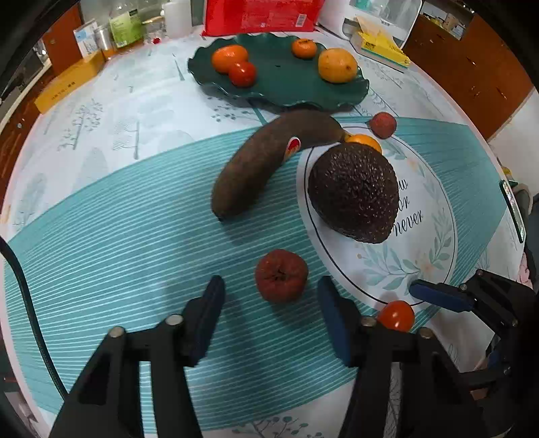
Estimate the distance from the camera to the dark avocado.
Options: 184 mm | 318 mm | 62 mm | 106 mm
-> 106 mm
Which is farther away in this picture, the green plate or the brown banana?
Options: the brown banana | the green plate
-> the green plate
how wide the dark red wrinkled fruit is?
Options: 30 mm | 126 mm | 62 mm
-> 30 mm
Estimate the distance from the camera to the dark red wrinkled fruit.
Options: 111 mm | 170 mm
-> 111 mm
